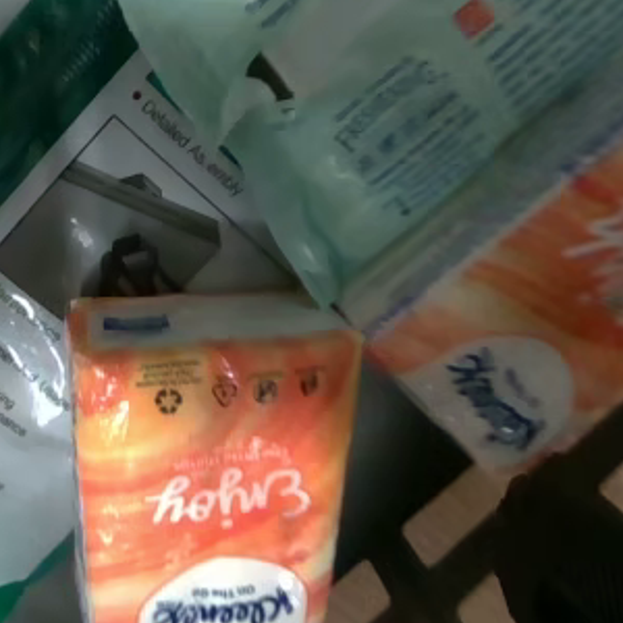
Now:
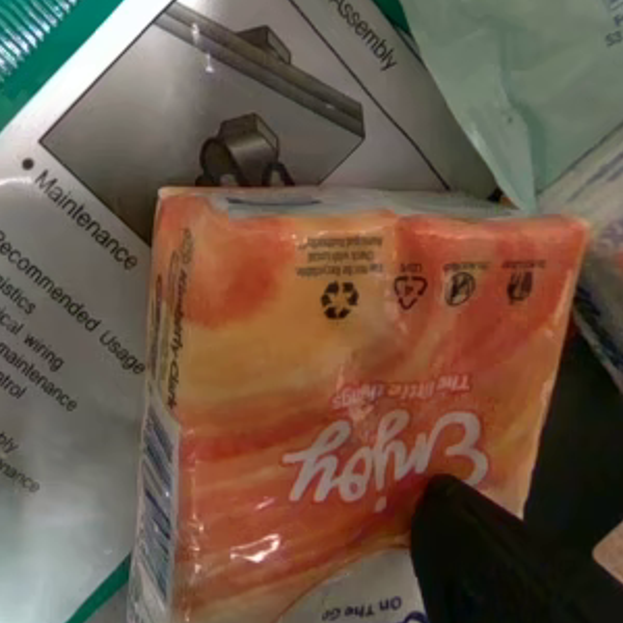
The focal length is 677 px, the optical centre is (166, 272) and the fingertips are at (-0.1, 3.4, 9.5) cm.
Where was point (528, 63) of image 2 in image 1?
[320, 206]
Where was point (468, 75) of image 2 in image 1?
[282, 213]
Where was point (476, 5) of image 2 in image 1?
[279, 171]
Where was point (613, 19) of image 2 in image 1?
[367, 183]
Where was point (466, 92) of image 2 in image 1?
[282, 225]
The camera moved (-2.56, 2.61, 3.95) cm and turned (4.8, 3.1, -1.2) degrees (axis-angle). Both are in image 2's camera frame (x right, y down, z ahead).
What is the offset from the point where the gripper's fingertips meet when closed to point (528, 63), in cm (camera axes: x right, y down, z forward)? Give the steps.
In image 1: (320, 206)
Lens distortion: small
Corrected for the turn = (320, 206) rotated by (-4.8, -3.1, 1.2) degrees = (282, 266)
Parallax in x = 282 - 528 = -246 px
Pixels from centre = 282 - 166 = 116 px
Depth = (focal length * move right - pixels from centre * move ahead) / parallax = (677 * (-2.56) - 116 * 3.95) / (-246) = (-1733.12 - 458.2) / (-246) = -2191.32 / (-246) = 8.9 cm
Right of the camera = (x - centre x) * depth / focal length = (528 - 166) * 8.9 / 677 = 4.8 cm
Down from the camera = (y - centre y) * depth / focal length = (63 - 272) * 8.9 / 677 = -2.7 cm
Offset = (right, down, depth) - fingertips = (4.8, -2.7, 8.9) - (-0.1, 3.4, 9.5) = (4.9, -6.1, -0.6) cm
Between the fingers? no
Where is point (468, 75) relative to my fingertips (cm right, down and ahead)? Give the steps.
In image 1: (282, 213)
Lens distortion: small
Corrected for the turn = (282, 213) rotated by (-4.8, -3.1, 1.2) degrees = (245, 272)
Parallax in x = 245 - 468 = -223 px
Pixels from centre = 245 - 166 = 79 px
Depth = (focal length * move right - pixels from centre * move ahead) / parallax = (677 * (-2.56) - 79 * 3.95) / (-223) = (-1733.12 - 312.05) / (-223) = -2045.17 / (-223) = 9.2 cm
Right of the camera = (x - centre x) * depth / focal length = (468 - 166) * 9.2 / 677 = 4.1 cm
Down from the camera = (y - centre y) * depth / focal length = (75 - 272) * 9.2 / 677 = -2.7 cm
Offset = (right, down, depth) - fingertips = (4.1, -2.7, 9.2) - (-0.1, 3.4, 9.5) = (4.2, -6.1, -0.3) cm
Between the fingers? no
